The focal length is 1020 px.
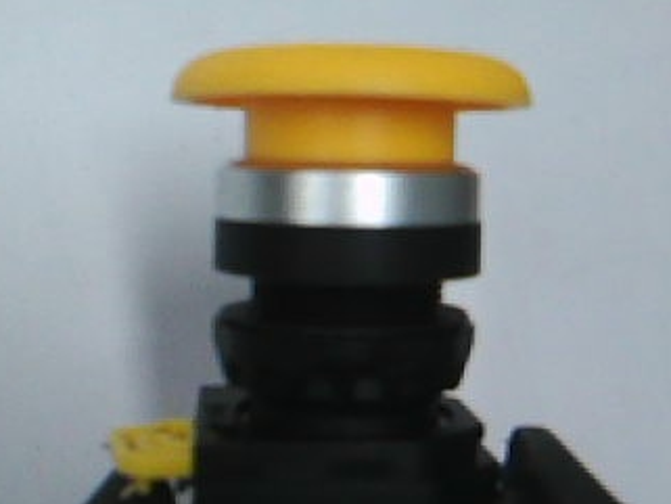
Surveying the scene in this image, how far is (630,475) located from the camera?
210 mm

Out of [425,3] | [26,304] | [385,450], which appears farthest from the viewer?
[425,3]

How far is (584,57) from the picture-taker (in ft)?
0.687

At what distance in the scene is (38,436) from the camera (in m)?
0.170

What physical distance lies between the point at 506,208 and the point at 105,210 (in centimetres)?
7.8

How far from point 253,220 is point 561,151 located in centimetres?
12.3

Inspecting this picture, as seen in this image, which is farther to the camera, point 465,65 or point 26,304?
point 26,304

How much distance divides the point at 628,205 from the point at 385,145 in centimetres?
12.8

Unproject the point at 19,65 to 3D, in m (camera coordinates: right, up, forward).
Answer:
(-0.053, 0.031, 0.172)

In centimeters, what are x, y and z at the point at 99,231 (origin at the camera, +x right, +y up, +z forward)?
(-4.0, 0.4, 17.5)

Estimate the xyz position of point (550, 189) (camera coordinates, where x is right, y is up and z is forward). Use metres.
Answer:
(0.043, 0.013, 0.206)

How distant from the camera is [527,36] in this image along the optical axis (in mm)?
205

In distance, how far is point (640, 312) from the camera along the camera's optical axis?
0.212m

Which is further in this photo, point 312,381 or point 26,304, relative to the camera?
point 26,304

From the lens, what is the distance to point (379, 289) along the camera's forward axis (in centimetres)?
9.6

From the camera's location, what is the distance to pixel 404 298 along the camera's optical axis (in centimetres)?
9.8

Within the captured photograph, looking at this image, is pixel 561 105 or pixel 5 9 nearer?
pixel 5 9

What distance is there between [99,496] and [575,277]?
0.427 feet

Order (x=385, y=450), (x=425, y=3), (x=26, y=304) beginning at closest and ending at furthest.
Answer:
(x=385, y=450), (x=26, y=304), (x=425, y=3)

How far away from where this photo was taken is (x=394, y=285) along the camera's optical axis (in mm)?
95

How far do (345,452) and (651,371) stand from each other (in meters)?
0.137

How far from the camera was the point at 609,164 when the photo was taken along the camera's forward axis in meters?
0.211
